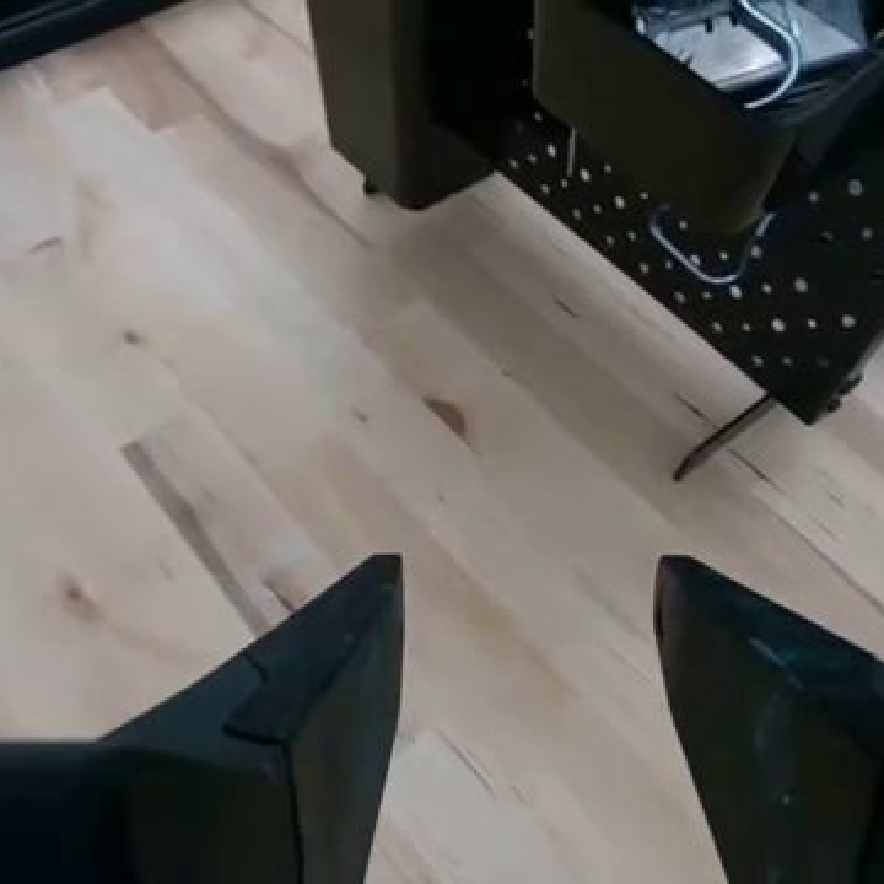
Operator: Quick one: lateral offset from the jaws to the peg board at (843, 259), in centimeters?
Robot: right 14.1cm
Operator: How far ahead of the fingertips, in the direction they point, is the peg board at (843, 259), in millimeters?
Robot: around 223mm
